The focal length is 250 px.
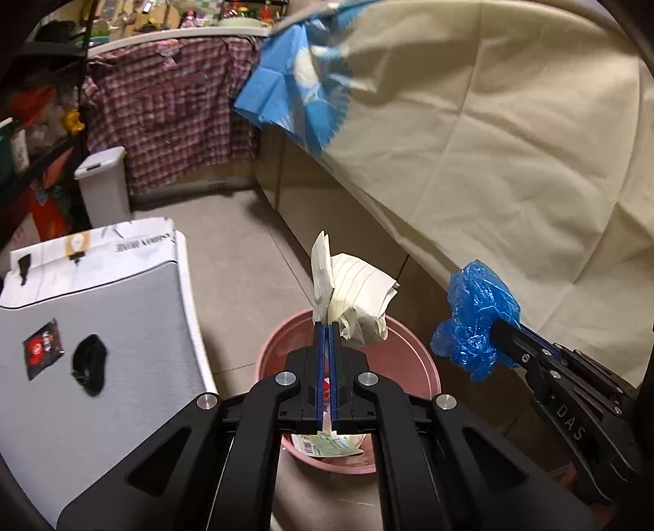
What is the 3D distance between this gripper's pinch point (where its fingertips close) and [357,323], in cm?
2.2

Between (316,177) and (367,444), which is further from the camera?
(316,177)

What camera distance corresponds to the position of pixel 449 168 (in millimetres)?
246

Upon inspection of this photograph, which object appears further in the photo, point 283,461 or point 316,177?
point 316,177

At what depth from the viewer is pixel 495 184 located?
20.3cm

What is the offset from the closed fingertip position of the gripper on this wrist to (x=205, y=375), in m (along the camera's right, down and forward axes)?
(-0.126, 0.079, 0.089)

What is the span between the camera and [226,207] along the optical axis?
1.06m

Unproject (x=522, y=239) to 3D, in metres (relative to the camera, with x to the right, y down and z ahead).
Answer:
(0.184, -0.025, 0.185)

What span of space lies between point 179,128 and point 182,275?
0.87m

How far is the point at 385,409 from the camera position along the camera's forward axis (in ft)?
0.21

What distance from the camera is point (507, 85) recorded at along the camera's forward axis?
16.1 centimetres

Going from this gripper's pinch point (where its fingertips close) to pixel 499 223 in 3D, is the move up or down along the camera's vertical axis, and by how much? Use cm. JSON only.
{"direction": "up", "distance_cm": 7.6}

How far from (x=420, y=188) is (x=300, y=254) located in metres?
0.66

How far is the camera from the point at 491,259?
8.39 inches

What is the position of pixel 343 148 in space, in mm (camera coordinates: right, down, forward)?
(25, -191, 380)

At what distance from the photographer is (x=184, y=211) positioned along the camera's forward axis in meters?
0.98

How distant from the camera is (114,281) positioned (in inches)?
10.80

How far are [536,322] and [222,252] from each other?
0.88 m

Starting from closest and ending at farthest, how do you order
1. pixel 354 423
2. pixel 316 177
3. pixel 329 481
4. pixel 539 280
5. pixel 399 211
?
1. pixel 354 423
2. pixel 539 280
3. pixel 399 211
4. pixel 329 481
5. pixel 316 177

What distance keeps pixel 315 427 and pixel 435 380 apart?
308 mm

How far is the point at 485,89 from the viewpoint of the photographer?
0.18 m

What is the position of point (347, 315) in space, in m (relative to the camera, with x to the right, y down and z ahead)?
(0.009, 0.024, 0.118)

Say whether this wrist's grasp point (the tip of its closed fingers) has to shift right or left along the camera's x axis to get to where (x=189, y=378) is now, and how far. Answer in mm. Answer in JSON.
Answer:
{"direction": "left", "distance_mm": 140}

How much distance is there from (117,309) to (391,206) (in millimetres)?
397

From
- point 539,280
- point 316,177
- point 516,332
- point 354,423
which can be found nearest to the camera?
point 354,423

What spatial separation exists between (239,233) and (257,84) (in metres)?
0.56

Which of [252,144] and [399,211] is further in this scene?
[252,144]
